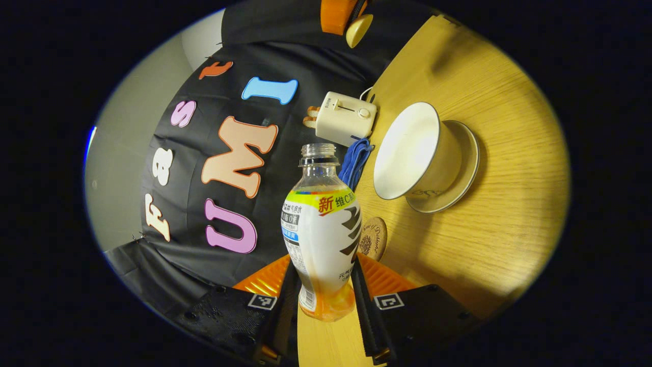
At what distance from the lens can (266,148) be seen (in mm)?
688

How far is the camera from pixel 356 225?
103 millimetres

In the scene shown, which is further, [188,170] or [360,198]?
[188,170]

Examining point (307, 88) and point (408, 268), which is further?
point (307, 88)

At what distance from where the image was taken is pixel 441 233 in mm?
103

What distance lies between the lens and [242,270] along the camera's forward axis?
64.0 cm

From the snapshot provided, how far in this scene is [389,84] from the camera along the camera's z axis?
39.2 centimetres

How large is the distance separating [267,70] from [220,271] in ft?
4.338

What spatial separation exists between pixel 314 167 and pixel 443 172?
0.088 meters

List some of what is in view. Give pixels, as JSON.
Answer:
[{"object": "open white porcelain teacup", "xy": [407, 153]}]

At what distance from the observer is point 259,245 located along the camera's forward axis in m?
0.664

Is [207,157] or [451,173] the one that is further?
[207,157]

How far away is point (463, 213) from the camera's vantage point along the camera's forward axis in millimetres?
88

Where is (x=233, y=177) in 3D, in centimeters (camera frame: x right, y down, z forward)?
(-42.0, -4.4, 66.0)

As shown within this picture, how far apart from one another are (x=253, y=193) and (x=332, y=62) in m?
0.909

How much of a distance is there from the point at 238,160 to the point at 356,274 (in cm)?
74.0

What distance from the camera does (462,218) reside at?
8.7 cm

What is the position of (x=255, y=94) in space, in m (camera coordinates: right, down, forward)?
(-0.365, -0.542, 0.674)
